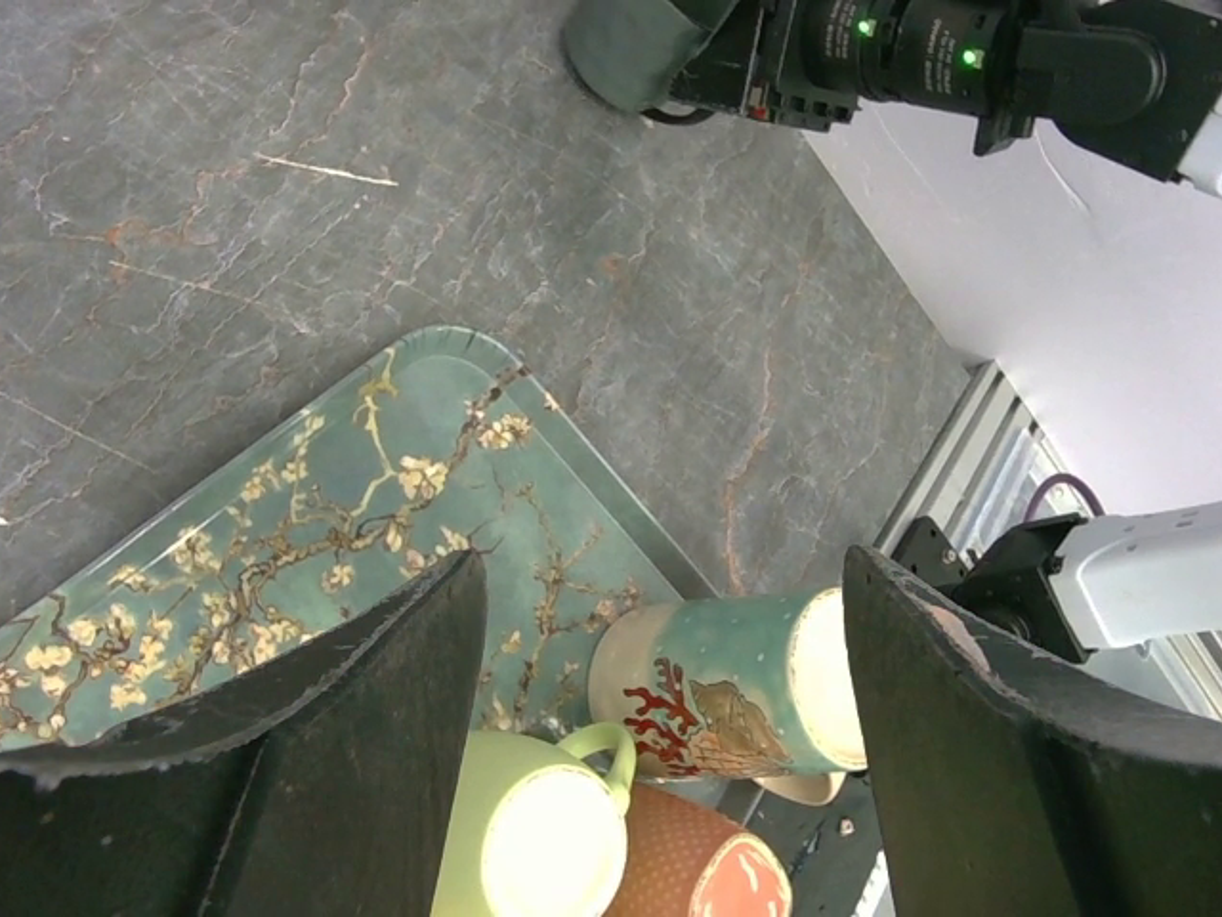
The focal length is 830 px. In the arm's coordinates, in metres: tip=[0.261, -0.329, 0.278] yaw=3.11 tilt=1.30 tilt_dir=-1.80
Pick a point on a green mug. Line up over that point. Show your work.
Green mug: pixel (531, 864)
Going straight down, the gripper lands at: (320, 686)
Gap right in the image ≈ 0.054 m
Gap up in the image ≈ -0.065 m
Image right, in the arm's axes = (cos(yaw), sin(yaw)) = (cos(3.11), sin(3.11)) = (-1.000, 0.032)
Image up, in the arm's axes = (-sin(yaw), cos(yaw)) = (-0.032, -1.000)
Move = gap right × image right + gap up × image up = 0.054 × (-1.000, 0.032) + (-0.065) × (-0.032, -1.000) = (-0.052, 0.067) m
Target = tip + move = (0.261, -0.329) + (-0.052, 0.067) = (0.209, -0.262) m
Length of the move = √((-0.052)² + 0.067²) = 0.085 m
Lined up already (within 0.02 m)? 0.085 ≥ 0.02, so no
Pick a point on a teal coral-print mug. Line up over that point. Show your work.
Teal coral-print mug: pixel (716, 669)
Going straight down, the gripper lands at: (320, 686)
Gap right in the image ≈ 0.139 m
Gap up in the image ≈ 0.005 m
Image right, in the arm's axes = (cos(yaw), sin(yaw)) = (cos(3.11), sin(3.11)) = (-1.000, 0.032)
Image up, in the arm's axes = (-sin(yaw), cos(yaw)) = (-0.032, -1.000)
Move = gap right × image right + gap up × image up = 0.139 × (-1.000, 0.032) + 0.005 × (-0.032, -1.000) = (-0.139, -0.001) m
Target = tip + move = (0.261, -0.329) + (-0.139, -0.001) = (0.122, -0.330) m
Length of the move = √((-0.139)² + (-0.001)²) = 0.139 m
Lined up already (within 0.02 m)? 0.139 ≥ 0.02, so no
